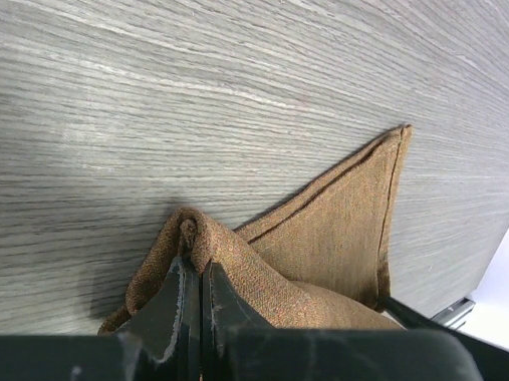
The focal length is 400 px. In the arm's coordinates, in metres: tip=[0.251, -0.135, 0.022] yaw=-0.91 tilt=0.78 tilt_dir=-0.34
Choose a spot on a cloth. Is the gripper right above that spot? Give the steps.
Cloth: pixel (308, 264)
Going straight down, the gripper lands at: (177, 251)
Offset right in the image ≈ 0.090 m
Offset up in the image ≈ -0.044 m
Image right, in the arm's axes = (cos(yaw), sin(yaw)) = (cos(-0.91), sin(-0.91)) = (0.614, -0.790)
Image up, in the arm's axes = (-sin(yaw), cos(yaw)) = (0.790, 0.614)
Move = offset right * image right + offset up * image up = 0.090 * (0.614, -0.790) + (-0.044) * (0.790, 0.614) = (0.020, -0.098) m
Target = tip + move = (0.251, -0.135) + (0.020, -0.098) = (0.271, -0.233) m
Length of the move = sqrt(0.020^2 + (-0.098)^2) = 0.100 m
Lined up (within 0.02 m)? 0.100 >= 0.02, so no
